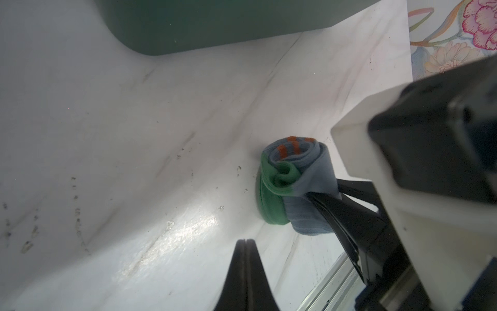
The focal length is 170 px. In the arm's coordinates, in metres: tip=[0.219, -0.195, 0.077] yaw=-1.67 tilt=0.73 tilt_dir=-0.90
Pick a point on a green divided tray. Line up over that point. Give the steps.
Green divided tray: at (159, 27)
Spot straight below the gripper: (200, 214)
Gap right in the picture ≈ -0.039 m
Gap up in the picture ≈ 0.113 m
Picture right, in the arm's axes = (cos(yaw), sin(yaw)) = (cos(-1.67), sin(-1.67)) = (-0.099, -0.995)
Picture up, in the arm's axes = (-sin(yaw), cos(yaw)) = (0.995, -0.099)
Move = gap right * picture right + gap up * picture up = -0.039 * (-0.099, -0.995) + 0.113 * (0.995, -0.099) = (0.116, 0.028) m
Target = tip + move = (0.219, -0.195) + (0.116, 0.028) = (0.335, -0.167) m
Length of the move = sqrt(0.116^2 + 0.028^2) = 0.119 m
Lined up already (within 0.02 m)? 0.119 >= 0.02, so no
